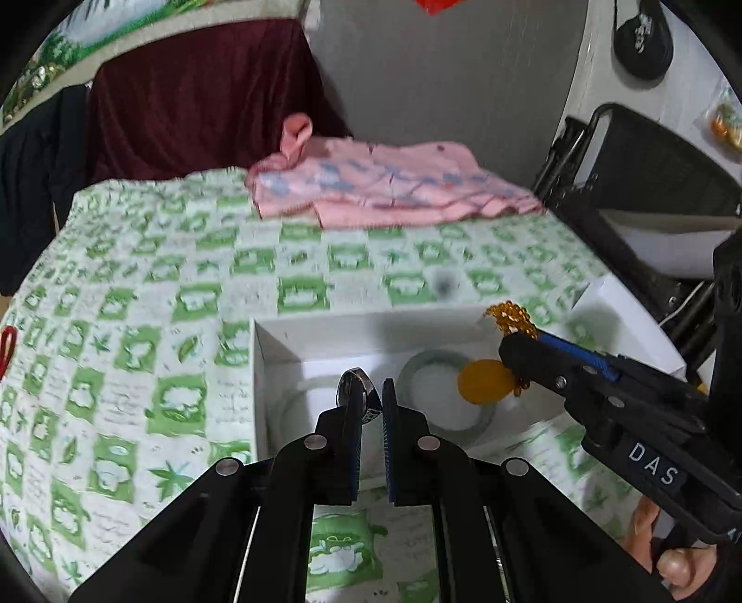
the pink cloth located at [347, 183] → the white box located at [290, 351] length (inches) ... 11
